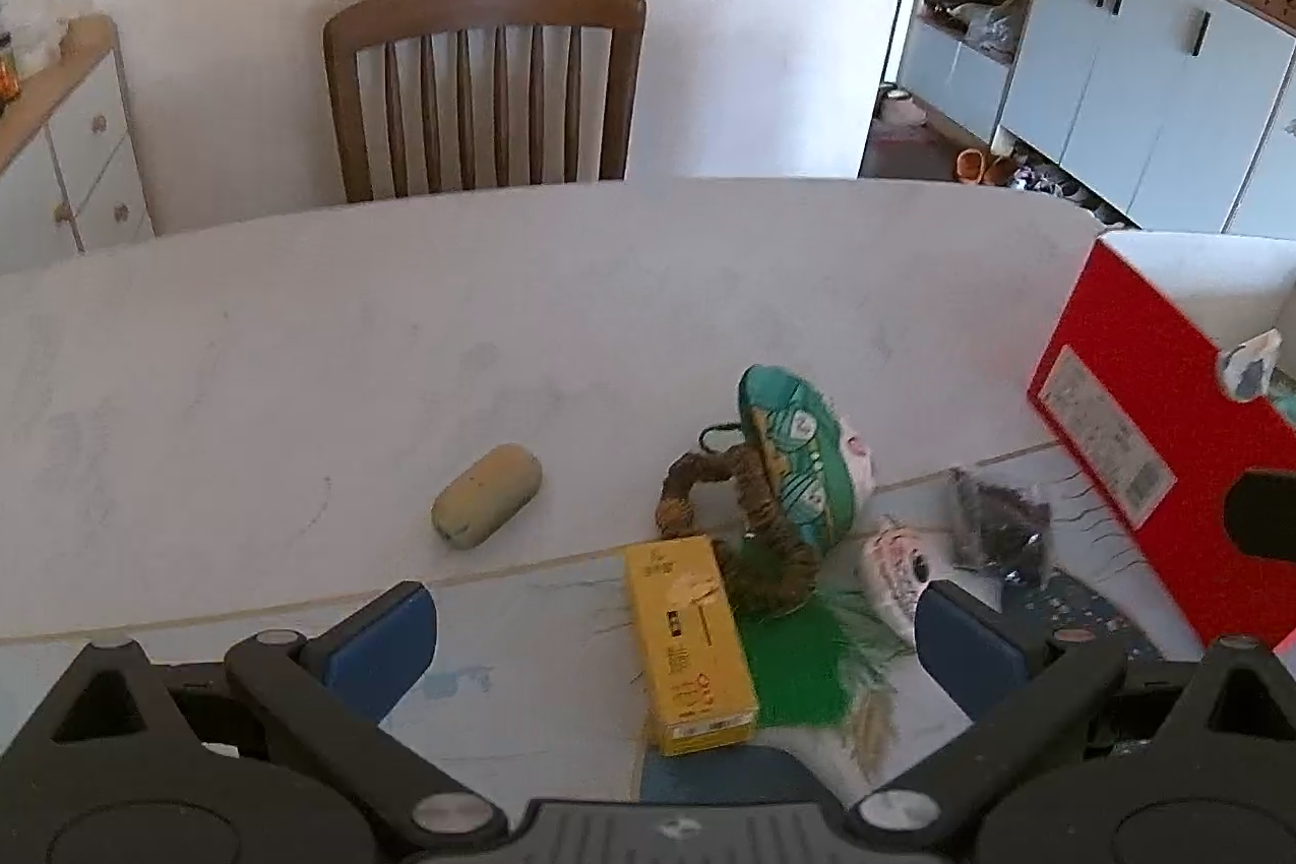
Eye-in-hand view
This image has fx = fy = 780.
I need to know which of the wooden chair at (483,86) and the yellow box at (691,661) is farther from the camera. The wooden chair is the more distant one.
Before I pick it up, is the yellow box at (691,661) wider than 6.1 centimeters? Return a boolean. false
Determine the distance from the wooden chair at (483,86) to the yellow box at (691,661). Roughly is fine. 99 centimeters
